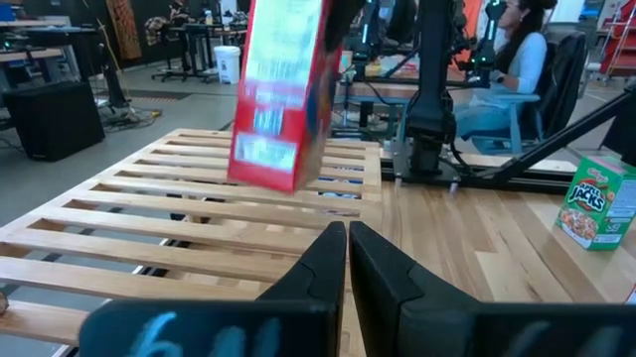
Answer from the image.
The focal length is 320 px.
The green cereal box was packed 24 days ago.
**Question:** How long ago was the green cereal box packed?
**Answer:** 24 days ago

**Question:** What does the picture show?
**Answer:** A robot workspace with a slatted wooden surface beside a wooden tabletop, a blurry red box held up above the slats, a green Apple Jacks box on the right, and a person seated in the background.

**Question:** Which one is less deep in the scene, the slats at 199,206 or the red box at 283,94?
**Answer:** the red box

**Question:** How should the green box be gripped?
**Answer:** Grip it gently across its narrow sides so the cardboard isn't crushed.

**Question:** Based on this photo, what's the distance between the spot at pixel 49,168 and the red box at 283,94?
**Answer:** approx. 3.23 m

